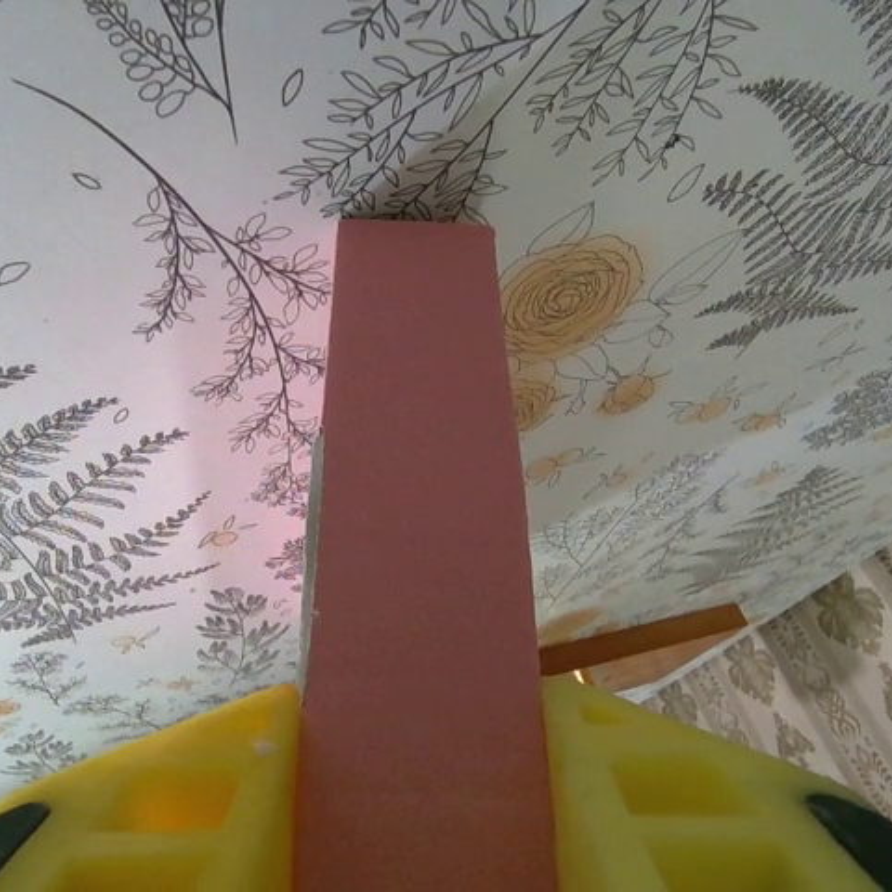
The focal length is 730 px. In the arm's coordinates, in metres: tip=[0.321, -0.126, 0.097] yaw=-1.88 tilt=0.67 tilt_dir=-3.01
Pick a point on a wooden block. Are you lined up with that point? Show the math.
Wooden block: at (422, 794)
Where the gripper would land if lowered vertically: (269, 267)
Offset right in the picture ≈ -0.003 m
Offset up in the picture ≈ 0.017 m, ignoring height (the point only appears below the landing spot because of the viewpoint)
Picture right, in the arm's axes = (cos(yaw), sin(yaw)) = (cos(-1.88), sin(-1.88)) = (-0.304, -0.953)
Picture up, in the arm's axes = (-sin(yaw), cos(yaw)) = (0.953, -0.304)
Move = offset right × picture right + offset up × picture up = -0.003 × (-0.304, -0.953) + 0.017 × (0.953, -0.304) = (0.017, -0.002) m
Target = tip + move = (0.321, -0.126) + (0.017, -0.002) = (0.338, -0.128) m
Length of the move = √(0.017² + (-0.002)²) = 0.017 m
Lined up (within 0.02 m)? 0.017 < 0.02, so yes
